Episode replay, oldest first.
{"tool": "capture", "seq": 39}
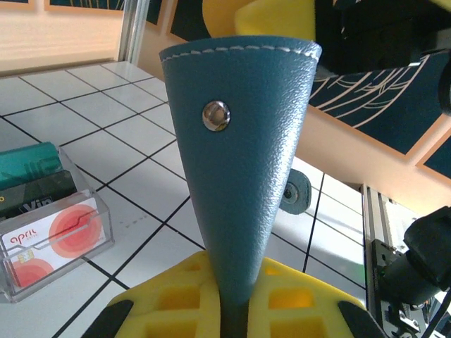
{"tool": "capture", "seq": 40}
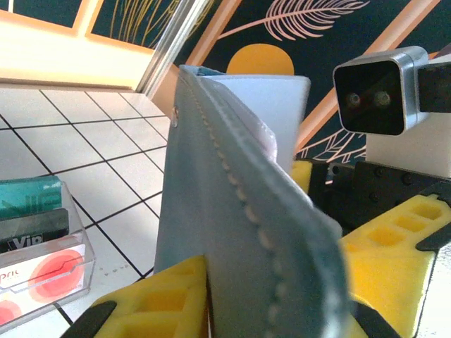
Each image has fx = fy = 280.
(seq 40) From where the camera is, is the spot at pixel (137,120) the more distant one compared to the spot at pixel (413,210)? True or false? true
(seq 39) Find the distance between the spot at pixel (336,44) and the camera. 7.3 inches
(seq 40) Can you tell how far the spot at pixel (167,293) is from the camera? 2.8 inches
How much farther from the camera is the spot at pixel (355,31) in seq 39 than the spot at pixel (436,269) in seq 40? 3.3 inches
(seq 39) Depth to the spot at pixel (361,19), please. 6.7 inches
